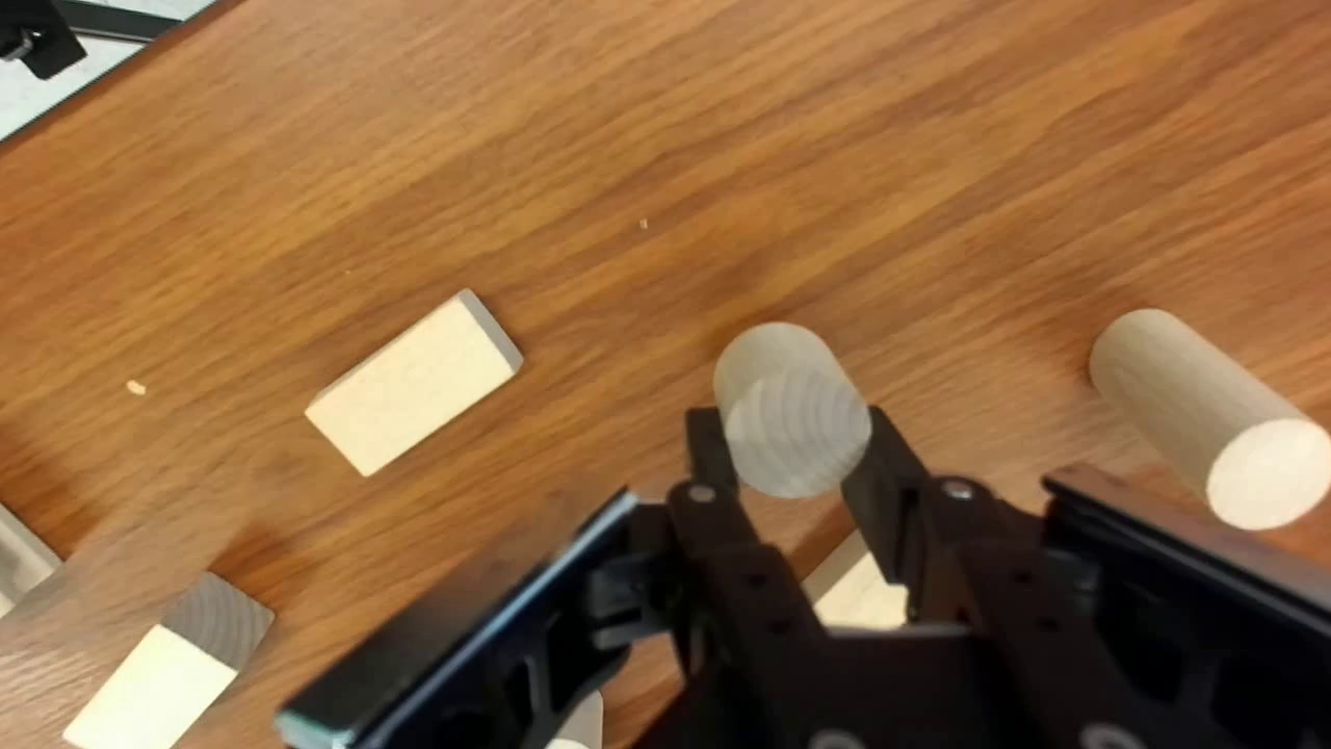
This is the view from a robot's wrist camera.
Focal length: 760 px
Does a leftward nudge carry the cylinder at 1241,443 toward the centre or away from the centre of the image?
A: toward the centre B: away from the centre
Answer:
A: toward the centre
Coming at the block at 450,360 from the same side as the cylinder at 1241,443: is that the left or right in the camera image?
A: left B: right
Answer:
B: right
